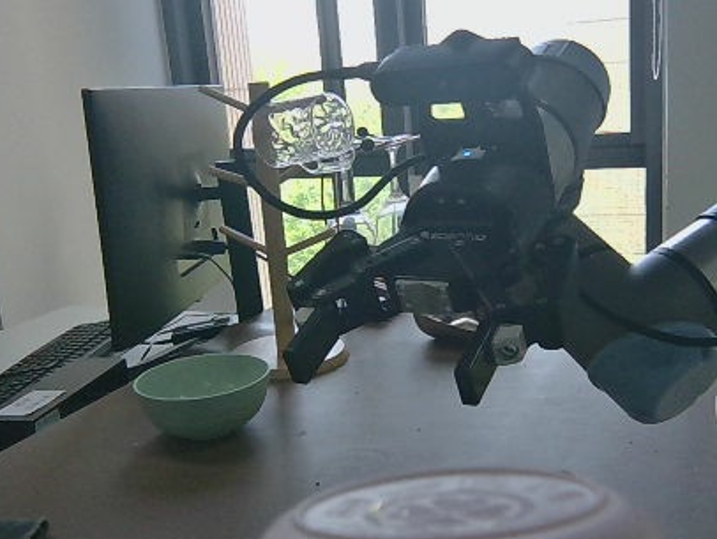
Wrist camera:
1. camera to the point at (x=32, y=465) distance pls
About 798 millimeters
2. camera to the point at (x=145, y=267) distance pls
About 1103 millimeters
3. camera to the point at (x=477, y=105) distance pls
About 494 millimeters
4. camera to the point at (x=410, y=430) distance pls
About 793 millimeters
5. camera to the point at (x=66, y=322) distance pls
About 1712 millimeters
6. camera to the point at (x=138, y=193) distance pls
About 1083 millimeters
